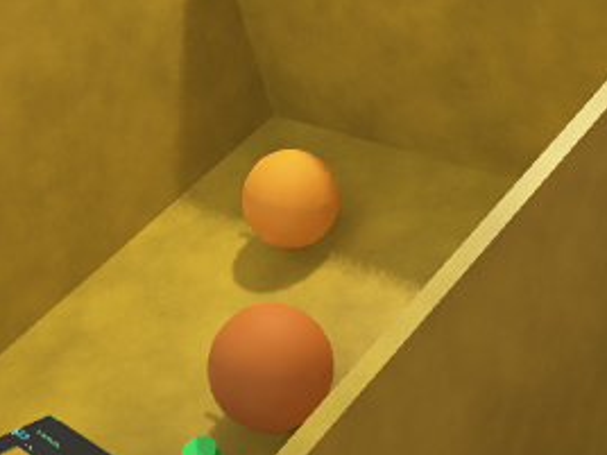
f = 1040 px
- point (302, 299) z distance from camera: 66.3 cm
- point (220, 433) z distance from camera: 59.6 cm
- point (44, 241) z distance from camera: 69.6 cm
